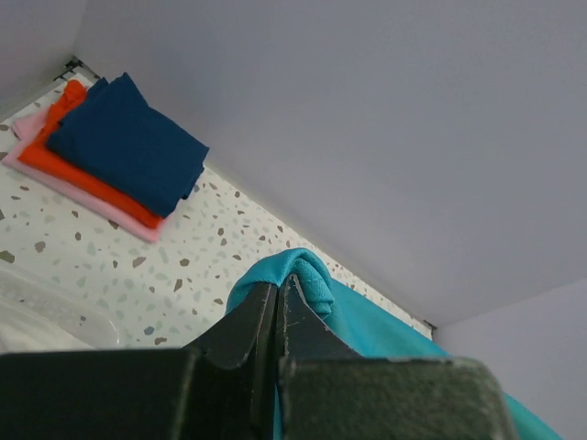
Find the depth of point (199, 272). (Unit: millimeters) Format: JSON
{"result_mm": 635}
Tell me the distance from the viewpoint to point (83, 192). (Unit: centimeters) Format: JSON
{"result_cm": 54.2}
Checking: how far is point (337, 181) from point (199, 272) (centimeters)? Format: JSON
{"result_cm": 35.2}
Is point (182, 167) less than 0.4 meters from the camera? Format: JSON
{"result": false}
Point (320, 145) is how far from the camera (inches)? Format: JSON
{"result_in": 28.8}
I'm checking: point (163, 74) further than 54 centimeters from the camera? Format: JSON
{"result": true}
